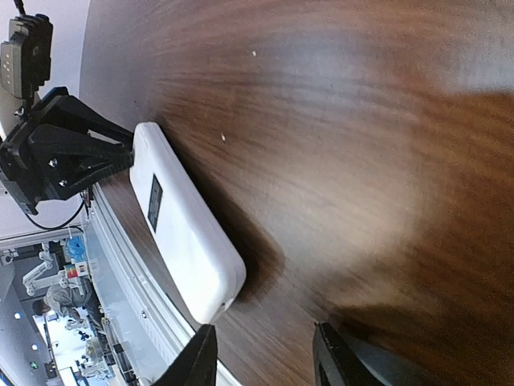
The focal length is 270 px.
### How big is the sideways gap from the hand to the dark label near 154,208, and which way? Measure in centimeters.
left by 6.7 centimeters

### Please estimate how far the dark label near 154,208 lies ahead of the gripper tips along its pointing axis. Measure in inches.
3.0 inches

